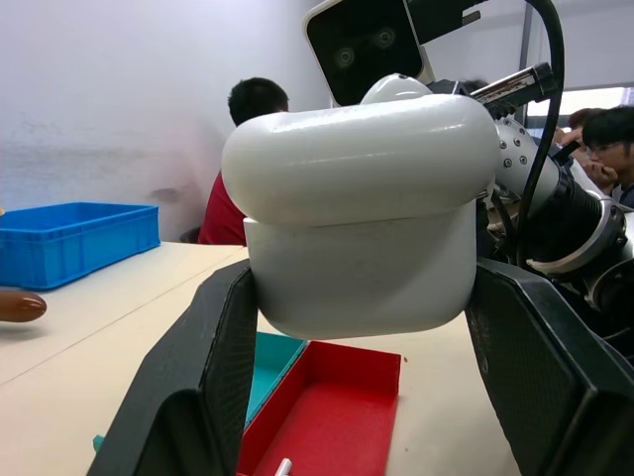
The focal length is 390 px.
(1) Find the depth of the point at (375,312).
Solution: The distance from the camera to the point at (375,312) is 8.8 cm.
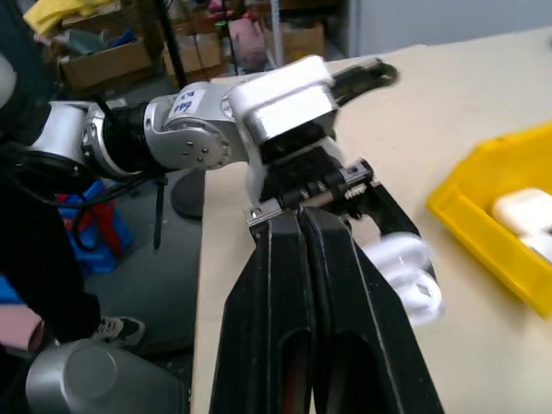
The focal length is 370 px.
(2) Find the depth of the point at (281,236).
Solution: The distance from the camera to the point at (281,236) is 7.6 cm.
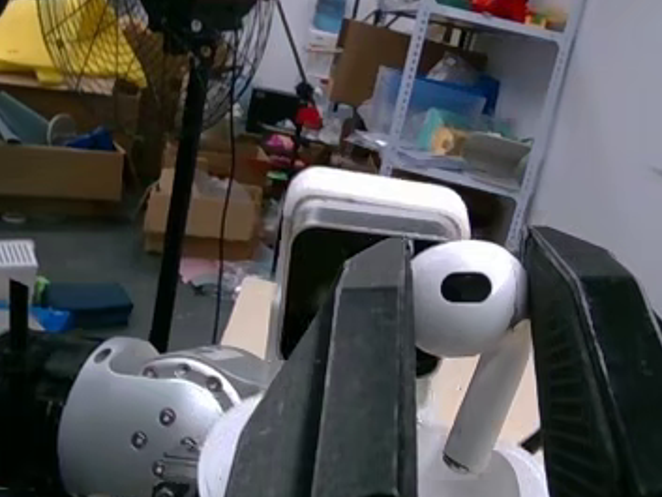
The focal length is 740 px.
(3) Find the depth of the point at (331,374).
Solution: The distance from the camera to the point at (331,374) is 6.9 cm.
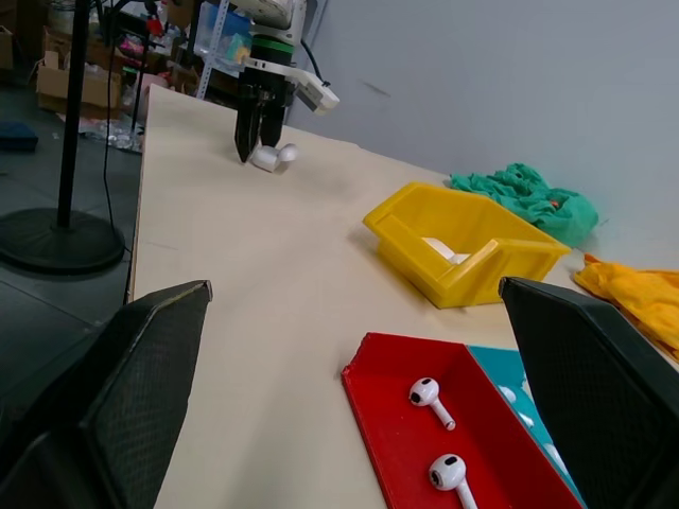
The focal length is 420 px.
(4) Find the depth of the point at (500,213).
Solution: The distance from the camera to the point at (500,213) is 50.4 cm.
